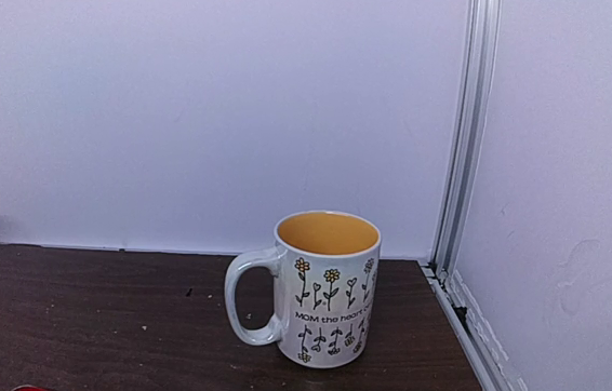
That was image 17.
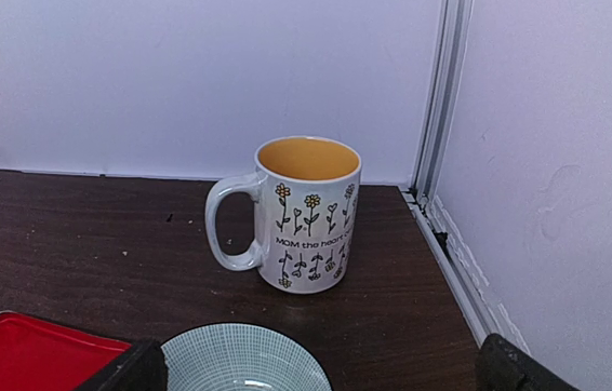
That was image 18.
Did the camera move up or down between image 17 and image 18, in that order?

down

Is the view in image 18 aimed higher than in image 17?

no

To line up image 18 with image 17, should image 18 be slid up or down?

down

